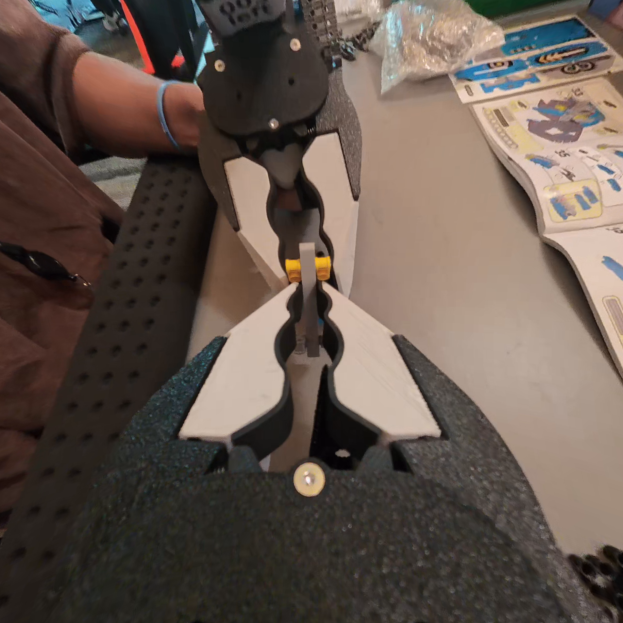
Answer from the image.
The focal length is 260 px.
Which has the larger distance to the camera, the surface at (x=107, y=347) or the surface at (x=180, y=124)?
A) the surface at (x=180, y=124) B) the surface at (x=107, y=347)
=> A
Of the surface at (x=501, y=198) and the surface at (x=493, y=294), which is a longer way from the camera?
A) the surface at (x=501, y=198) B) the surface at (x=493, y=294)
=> A
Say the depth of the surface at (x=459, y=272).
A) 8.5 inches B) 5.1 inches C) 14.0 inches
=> A
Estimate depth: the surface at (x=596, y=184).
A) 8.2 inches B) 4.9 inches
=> A
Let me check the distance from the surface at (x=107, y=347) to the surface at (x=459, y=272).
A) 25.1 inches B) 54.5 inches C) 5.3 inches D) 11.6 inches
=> D
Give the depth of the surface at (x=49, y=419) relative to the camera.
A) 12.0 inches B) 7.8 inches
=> B
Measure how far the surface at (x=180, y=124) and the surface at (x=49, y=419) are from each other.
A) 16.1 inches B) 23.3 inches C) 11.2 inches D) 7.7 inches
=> C
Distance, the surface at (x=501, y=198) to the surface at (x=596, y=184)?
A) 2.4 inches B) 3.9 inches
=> A
